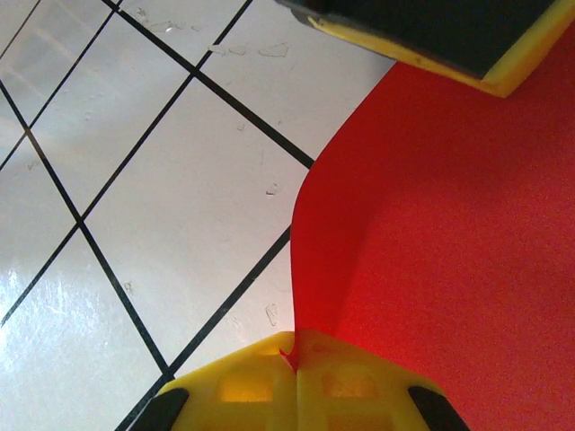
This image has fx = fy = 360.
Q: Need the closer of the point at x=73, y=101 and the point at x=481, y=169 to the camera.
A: point at x=481, y=169
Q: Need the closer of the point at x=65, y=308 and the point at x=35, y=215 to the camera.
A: point at x=65, y=308
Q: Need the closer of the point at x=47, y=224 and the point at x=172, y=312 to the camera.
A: point at x=172, y=312
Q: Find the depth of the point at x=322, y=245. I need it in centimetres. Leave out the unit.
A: 10.4
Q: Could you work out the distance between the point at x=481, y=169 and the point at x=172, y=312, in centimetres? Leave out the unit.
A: 12.5
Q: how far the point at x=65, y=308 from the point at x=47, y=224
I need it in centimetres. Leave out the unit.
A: 5.5
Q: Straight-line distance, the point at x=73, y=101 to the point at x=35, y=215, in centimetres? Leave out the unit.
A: 7.5
